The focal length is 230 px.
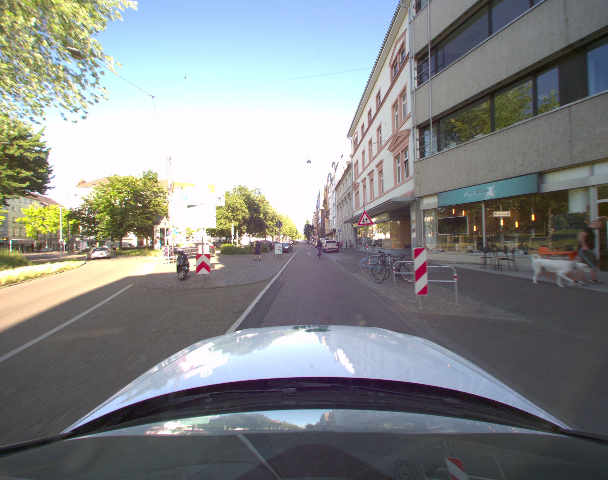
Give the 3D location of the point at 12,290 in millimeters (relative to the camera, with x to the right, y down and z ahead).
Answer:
(-10624, 1855, 8181)

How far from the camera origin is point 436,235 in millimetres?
12704

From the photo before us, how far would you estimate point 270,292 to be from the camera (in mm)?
6917

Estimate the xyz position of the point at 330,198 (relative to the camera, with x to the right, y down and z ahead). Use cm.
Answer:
(548, -973, 5612)

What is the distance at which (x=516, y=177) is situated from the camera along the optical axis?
8831 millimetres

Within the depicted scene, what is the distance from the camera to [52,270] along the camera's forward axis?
1295cm

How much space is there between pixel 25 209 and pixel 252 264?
4172 inches

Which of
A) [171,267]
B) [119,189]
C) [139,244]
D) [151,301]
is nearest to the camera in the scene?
[151,301]

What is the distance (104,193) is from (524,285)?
49665 mm

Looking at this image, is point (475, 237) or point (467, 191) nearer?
point (467, 191)

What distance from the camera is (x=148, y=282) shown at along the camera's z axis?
863cm

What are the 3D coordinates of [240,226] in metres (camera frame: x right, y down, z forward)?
(-10.52, -1.90, 35.15)

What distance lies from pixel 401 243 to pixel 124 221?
36071mm

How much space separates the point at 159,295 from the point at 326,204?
206 ft

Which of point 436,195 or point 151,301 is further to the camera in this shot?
point 436,195

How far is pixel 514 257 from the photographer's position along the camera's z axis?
806cm

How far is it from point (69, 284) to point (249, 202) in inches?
978

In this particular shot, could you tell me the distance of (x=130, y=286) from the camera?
26.1ft

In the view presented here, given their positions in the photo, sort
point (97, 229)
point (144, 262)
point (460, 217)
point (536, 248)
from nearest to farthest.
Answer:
1. point (536, 248)
2. point (460, 217)
3. point (144, 262)
4. point (97, 229)

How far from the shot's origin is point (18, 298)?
6834 millimetres

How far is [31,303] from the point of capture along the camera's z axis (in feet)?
19.8

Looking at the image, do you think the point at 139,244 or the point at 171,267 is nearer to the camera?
the point at 171,267

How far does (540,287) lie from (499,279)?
129cm
